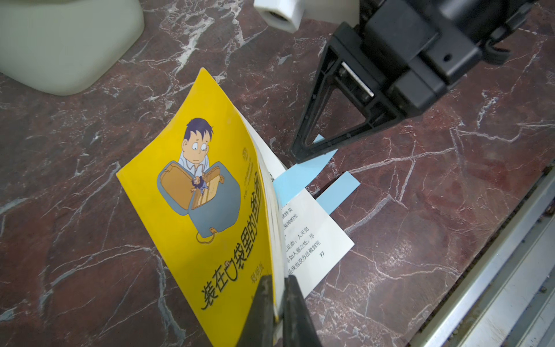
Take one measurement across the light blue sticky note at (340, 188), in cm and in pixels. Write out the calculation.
Real size: about 4.8 cm
Endpoints: (322, 207), (353, 176)
Size in pixels = sqrt((353 - 322)^2 + (207 - 176)^2) = 44 px
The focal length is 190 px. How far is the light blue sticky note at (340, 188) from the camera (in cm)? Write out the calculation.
Distance = focal length * real size / size in pixels = 190 * 4.8 / 44 = 20.7 cm
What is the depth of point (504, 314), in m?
0.172
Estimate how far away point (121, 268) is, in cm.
18.9
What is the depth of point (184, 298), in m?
0.180
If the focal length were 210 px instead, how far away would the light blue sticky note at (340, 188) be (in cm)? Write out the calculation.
Distance = focal length * real size / size in pixels = 210 * 4.8 / 44 = 22.9 cm
